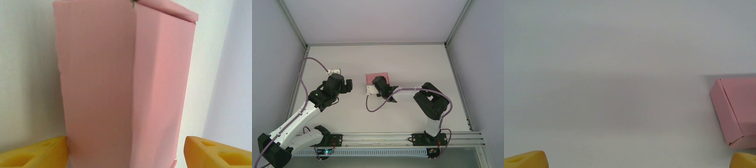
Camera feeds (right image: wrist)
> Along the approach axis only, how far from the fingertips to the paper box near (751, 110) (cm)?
Estimated 16.6 centimeters.
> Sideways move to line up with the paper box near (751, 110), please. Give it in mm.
From here, 164 millimeters right.
